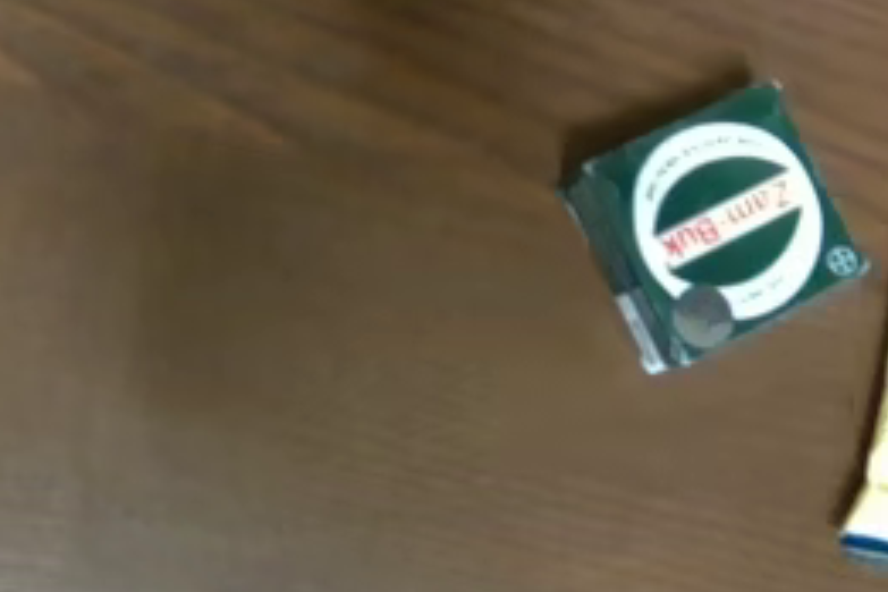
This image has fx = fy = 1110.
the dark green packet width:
6.4 cm
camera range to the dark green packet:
30.3 cm
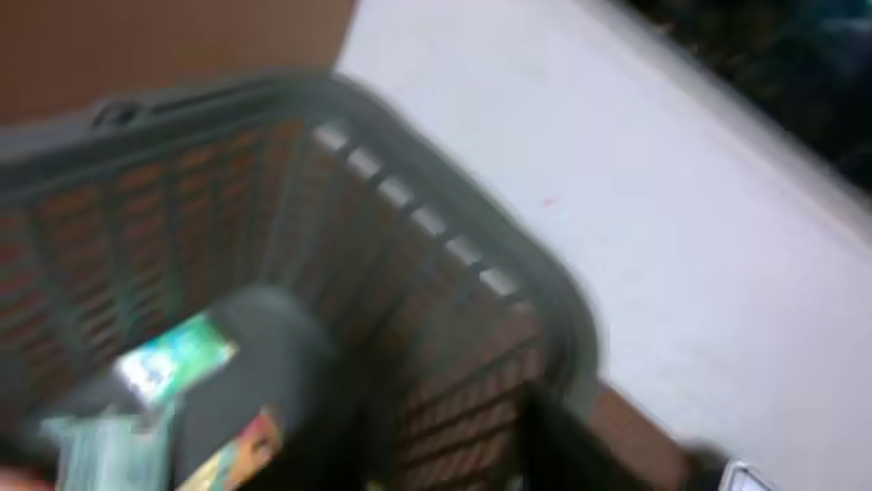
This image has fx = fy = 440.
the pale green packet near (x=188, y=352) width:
5.3 cm
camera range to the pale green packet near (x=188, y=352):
40.6 cm
